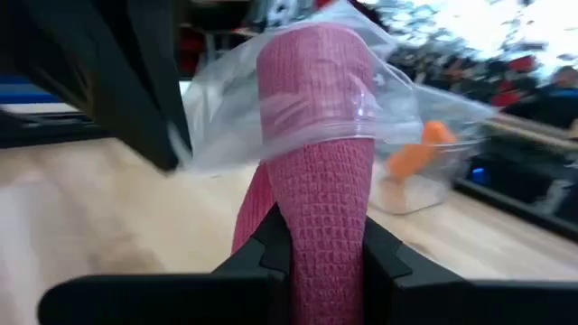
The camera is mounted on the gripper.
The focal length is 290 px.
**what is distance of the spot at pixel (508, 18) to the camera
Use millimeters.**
2921 mm

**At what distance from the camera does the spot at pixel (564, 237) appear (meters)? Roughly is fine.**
0.41 m

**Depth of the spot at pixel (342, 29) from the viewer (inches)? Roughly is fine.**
4 in

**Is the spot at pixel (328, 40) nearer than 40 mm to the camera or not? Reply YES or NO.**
NO

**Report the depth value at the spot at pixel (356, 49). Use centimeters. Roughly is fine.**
10 cm

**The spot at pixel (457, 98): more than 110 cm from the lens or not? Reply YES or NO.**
NO

